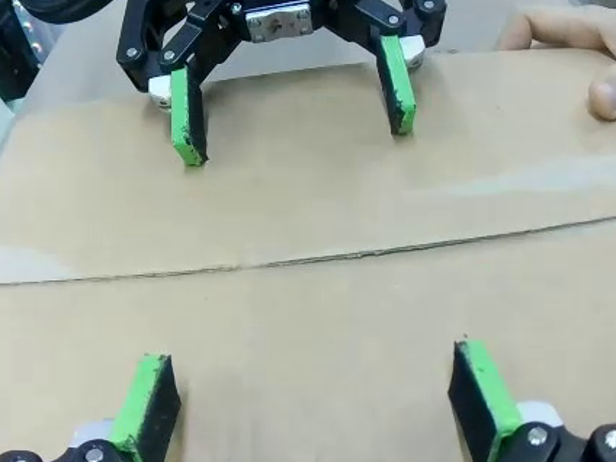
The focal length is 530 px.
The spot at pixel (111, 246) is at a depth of 18.7 cm.
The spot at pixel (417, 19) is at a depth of 21.2 cm.
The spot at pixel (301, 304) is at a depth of 16.4 cm.
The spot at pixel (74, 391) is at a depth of 15.1 cm.
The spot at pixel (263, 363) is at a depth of 15.2 cm.
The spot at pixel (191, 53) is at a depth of 21.1 cm.
